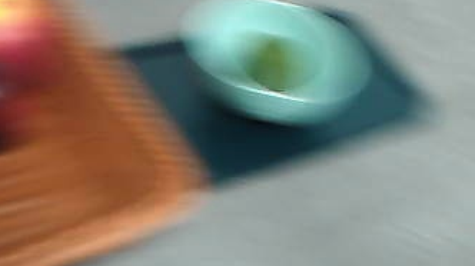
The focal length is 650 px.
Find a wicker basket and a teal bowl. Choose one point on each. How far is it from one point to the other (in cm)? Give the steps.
Wicker basket: at (105, 172), depth: about 46.8 cm
Teal bowl: at (222, 27), depth: about 53.4 cm
Gap across the image: about 14.5 cm
Depth gap = 53.4 - 46.8 = 6.6 cm
Straight-line distance = sqrt(gap across the image^2 + depth gap^2) = sqrt(14.5^2 + 6.6^2) = 15.9 cm
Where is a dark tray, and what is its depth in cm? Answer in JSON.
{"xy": [235, 146], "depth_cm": 51.7}
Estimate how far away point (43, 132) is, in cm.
47.8
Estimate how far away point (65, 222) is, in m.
0.435
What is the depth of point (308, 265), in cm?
46.3
